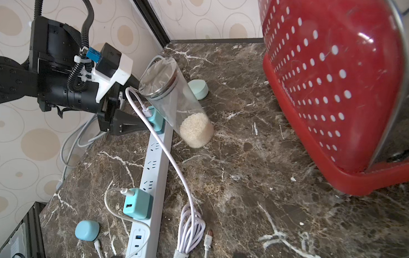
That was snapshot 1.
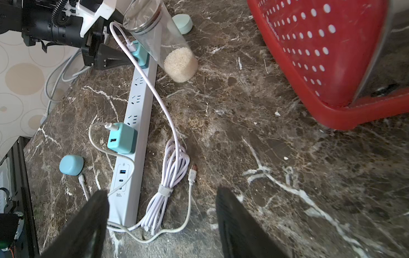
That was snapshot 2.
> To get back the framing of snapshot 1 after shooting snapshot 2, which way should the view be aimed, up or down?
Up
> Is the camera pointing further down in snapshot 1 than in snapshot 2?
No
